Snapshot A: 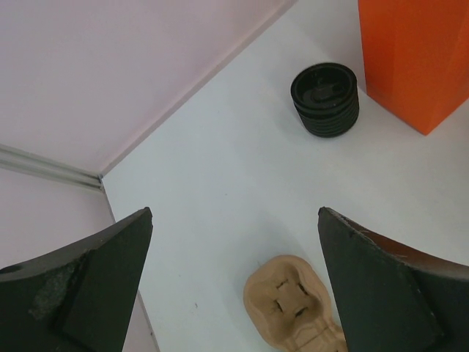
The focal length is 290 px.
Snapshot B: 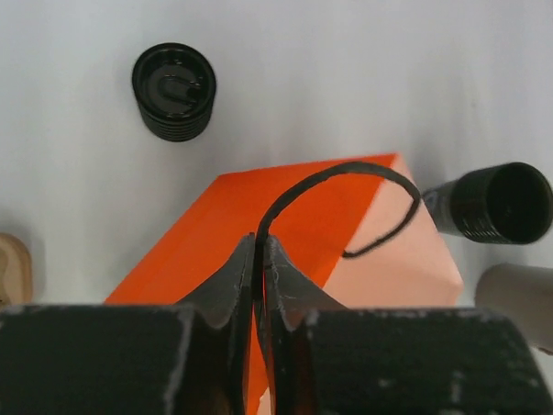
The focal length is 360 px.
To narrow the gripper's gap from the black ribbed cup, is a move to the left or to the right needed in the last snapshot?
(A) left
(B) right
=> B
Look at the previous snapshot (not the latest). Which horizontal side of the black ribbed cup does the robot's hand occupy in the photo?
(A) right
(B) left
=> B
